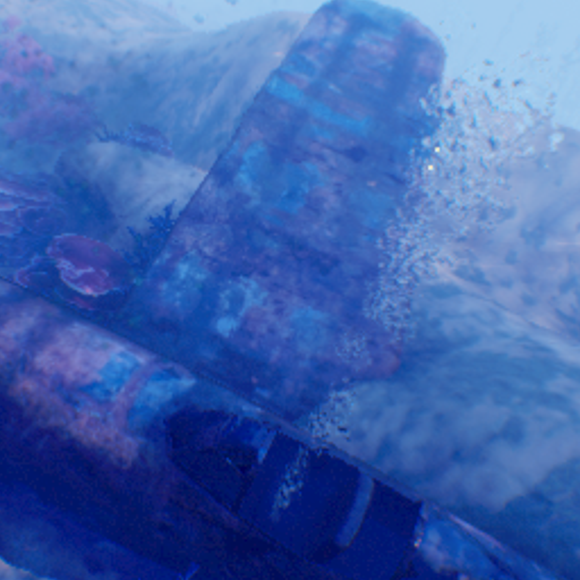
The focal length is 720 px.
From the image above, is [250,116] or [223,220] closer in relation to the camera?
[223,220]

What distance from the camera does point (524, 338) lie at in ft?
24.6

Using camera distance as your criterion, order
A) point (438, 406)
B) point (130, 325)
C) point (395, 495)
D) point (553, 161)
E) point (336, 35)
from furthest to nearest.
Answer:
1. point (553, 161)
2. point (336, 35)
3. point (130, 325)
4. point (438, 406)
5. point (395, 495)

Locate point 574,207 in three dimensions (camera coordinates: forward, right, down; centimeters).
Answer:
(1001, 373, -114)

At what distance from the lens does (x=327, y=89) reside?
341 inches

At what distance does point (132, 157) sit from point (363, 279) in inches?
151

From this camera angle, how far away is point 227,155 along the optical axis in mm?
7981

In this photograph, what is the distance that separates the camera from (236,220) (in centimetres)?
760

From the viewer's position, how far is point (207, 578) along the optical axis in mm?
5295

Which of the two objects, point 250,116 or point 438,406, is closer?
point 438,406

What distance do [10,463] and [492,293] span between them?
236 inches

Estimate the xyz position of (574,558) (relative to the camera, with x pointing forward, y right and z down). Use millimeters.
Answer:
(5287, 1915, 1819)

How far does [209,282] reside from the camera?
7221mm

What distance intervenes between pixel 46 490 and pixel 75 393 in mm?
828

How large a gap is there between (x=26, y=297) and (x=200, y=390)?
1700 mm

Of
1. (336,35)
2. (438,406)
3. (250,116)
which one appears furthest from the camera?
(336,35)

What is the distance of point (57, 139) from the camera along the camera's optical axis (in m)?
11.6

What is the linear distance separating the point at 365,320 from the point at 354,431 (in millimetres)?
1249

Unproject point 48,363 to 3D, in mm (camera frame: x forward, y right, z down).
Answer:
(5281, -1811, 536)

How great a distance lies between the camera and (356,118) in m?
8.50

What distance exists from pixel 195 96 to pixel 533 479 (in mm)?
8348

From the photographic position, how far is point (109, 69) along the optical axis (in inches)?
511

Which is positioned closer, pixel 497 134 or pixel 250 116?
pixel 250 116
